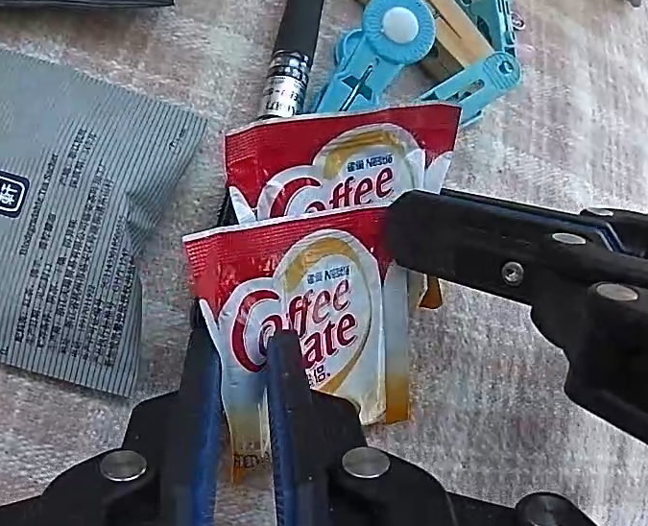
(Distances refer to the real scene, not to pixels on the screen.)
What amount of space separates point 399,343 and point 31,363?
8.8 centimetres

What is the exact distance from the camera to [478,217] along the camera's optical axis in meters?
0.117

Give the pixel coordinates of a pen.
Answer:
(295, 43)

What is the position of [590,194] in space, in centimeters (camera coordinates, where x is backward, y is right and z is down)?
(-21.9, 10.8, -2.5)

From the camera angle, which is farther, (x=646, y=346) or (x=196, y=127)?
(x=196, y=127)

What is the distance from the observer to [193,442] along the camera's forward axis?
0.279 feet

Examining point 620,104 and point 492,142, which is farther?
point 620,104

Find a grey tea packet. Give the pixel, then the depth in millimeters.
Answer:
(26, 206), 126 millimeters

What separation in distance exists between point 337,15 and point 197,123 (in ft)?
0.204

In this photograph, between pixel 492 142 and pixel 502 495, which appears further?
pixel 492 142

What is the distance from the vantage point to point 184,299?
0.144 meters

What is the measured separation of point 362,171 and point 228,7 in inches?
3.09

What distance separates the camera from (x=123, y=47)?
5.87 inches

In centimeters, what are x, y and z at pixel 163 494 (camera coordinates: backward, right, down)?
(-7.5, -2.1, 3.3)

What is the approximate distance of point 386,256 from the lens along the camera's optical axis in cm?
13.5

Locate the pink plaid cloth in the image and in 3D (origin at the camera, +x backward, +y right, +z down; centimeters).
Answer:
(592, 158), at (-22.4, 11.3, -4.0)

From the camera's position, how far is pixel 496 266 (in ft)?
0.379

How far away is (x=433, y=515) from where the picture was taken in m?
0.072

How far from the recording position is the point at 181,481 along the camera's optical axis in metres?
0.078

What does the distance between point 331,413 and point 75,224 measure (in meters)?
0.077
